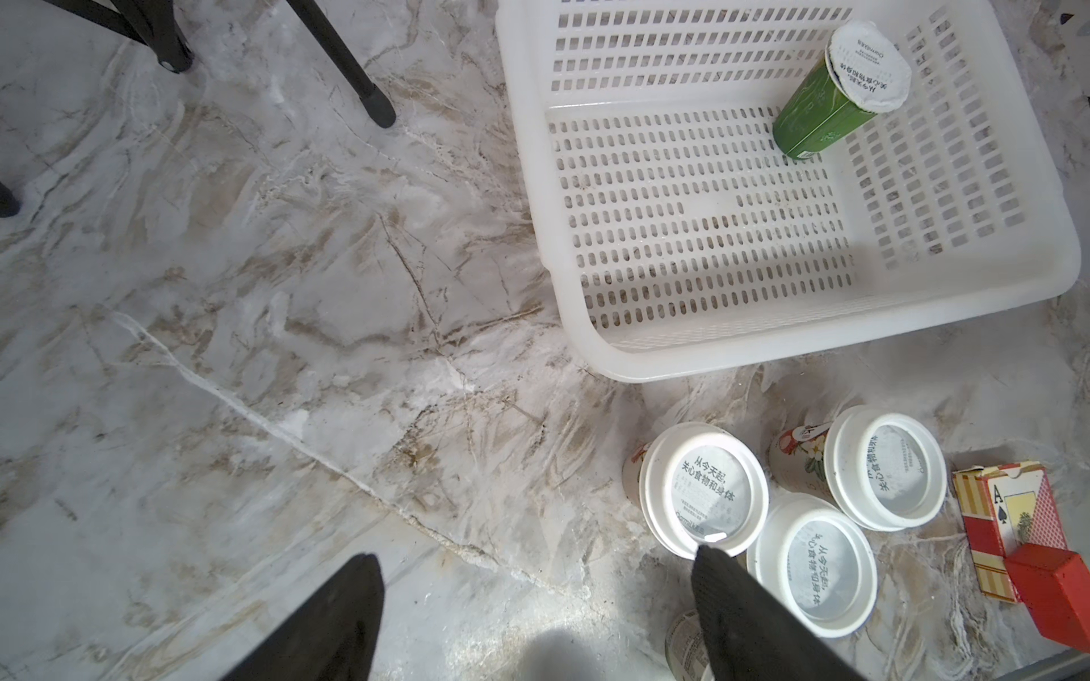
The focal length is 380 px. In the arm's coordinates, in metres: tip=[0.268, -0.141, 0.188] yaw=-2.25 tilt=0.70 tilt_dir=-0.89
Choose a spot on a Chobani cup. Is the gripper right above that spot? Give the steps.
Chobani cup: pixel (857, 83)
Going straight down, the gripper lands at: (496, 487)
Error right in the image ≈ 0.245 m
Error up in the image ≈ 0.261 m
Image right, in the arm's axes = (cos(yaw), sin(yaw)) = (cos(-2.25), sin(-2.25)) = (-0.628, -0.778)
Image up, in the arm's axes = (-sin(yaw), cos(yaw)) = (0.778, -0.628)
Move = error right × image right + error up × image up = 0.245 × (-0.628, -0.778) + 0.261 × (0.778, -0.628) = (0.049, -0.355) m
Goal = tip + move = (0.268, -0.141) + (0.049, -0.355) = (0.317, -0.496) m
Length of the move = √(0.049² + (-0.355)²) = 0.358 m
Lined up (within 0.02 m)? 0.358 ≥ 0.02, so no
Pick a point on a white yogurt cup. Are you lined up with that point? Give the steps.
White yogurt cup: pixel (694, 480)
Going straight down, the gripper lands at: (496, 487)
Error right in the image ≈ 0.106 m
Error up in the image ≈ 0.009 m
Image right, in the arm's axes = (cos(yaw), sin(yaw)) = (cos(-2.25), sin(-2.25)) = (-0.628, -0.778)
Image up, in the arm's axes = (-sin(yaw), cos(yaw)) = (0.778, -0.628)
Move = error right × image right + error up × image up = 0.106 × (-0.628, -0.778) + 0.009 × (0.778, -0.628) = (-0.060, -0.088) m
Goal = tip + move = (0.268, -0.141) + (-0.060, -0.088) = (0.208, -0.229) m
Length of the move = √((-0.060)² + (-0.088)²) = 0.107 m
Lined up (within 0.02 m)? 0.107 ≥ 0.02, so no
